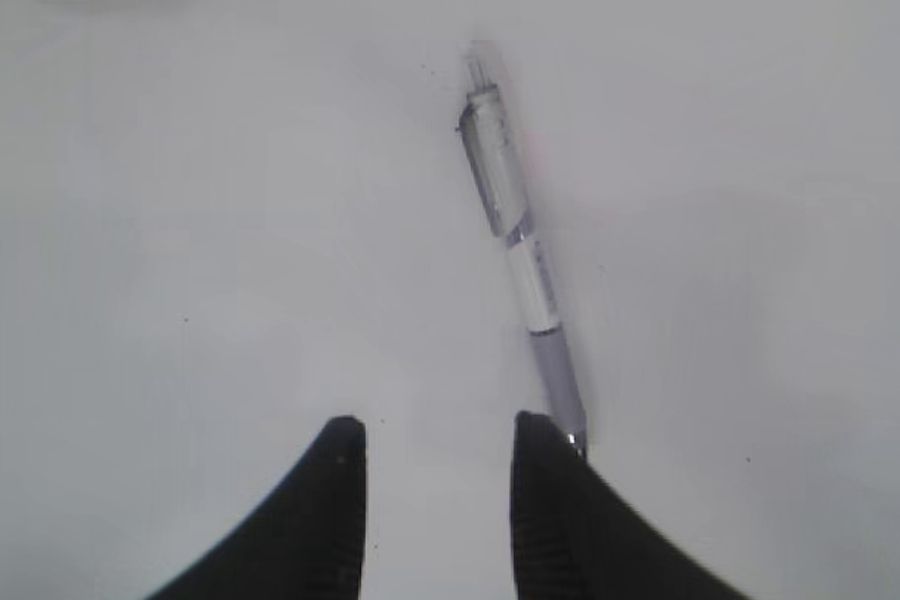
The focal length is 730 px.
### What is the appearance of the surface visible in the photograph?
A plain, pale grey or white surface

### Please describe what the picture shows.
A pen with a clear upper section and a greyish grip lies on a plain, pale surface, with the two dark fingers of a gripper visible at the bottom edge.

### How distant is the pen at <523, 249> from the gripper fingertips? I need it in m. Format: JSON
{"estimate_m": 0.132}

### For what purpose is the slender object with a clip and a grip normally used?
Writing

